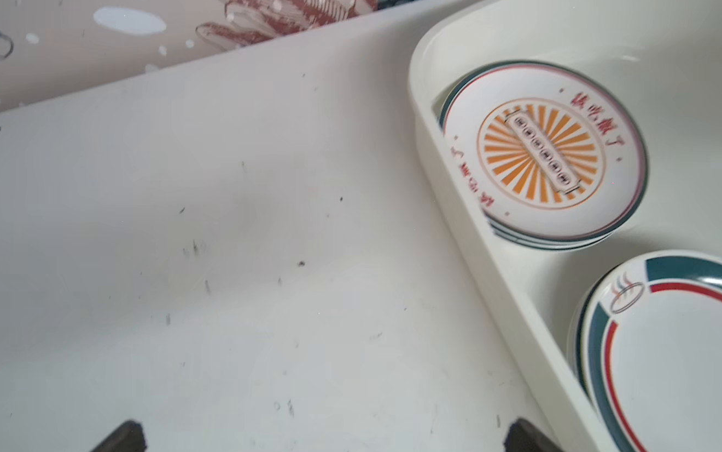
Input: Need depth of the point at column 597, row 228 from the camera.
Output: 13.0 in.
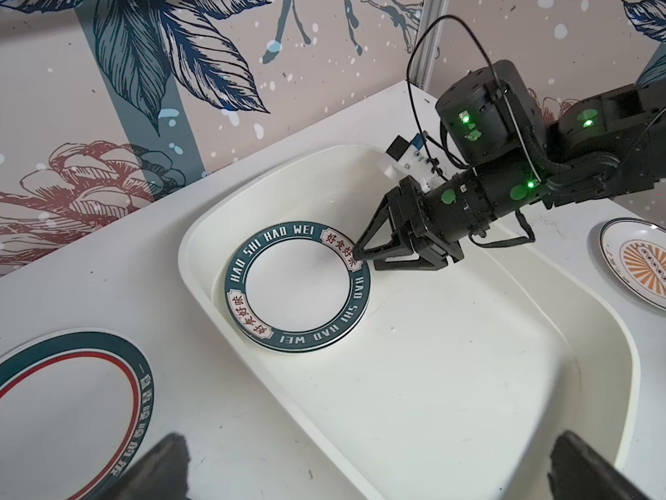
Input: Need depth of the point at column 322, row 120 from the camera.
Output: 29.9 in.
